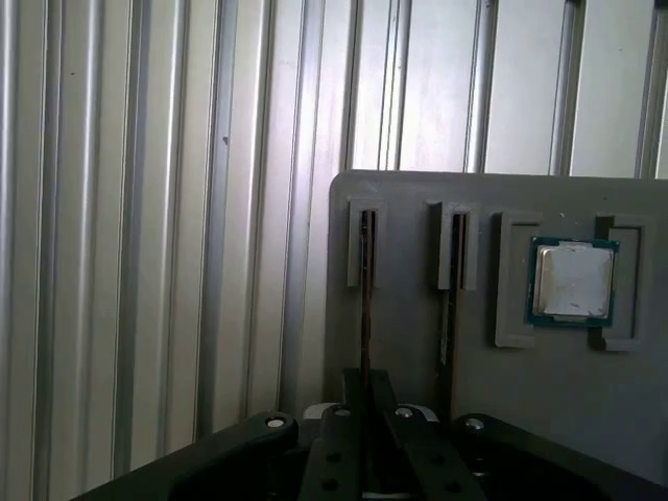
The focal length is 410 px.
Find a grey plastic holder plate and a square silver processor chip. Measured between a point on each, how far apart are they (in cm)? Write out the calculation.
Grey plastic holder plate: pixel (586, 388), depth ≈ 18.4 cm
Square silver processor chip: pixel (574, 270), depth ≈ 17.0 cm
Offset in the image plane ≈ 5.5 cm
Depth offset = 18.4 − 17.0 = 1.4 cm
Distance = √(offset in the image plane² + depth offset²) = √(5.5² + 1.4²) = 5.7 cm
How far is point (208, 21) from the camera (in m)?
0.188
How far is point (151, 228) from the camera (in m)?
0.193
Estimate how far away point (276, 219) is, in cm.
19.1
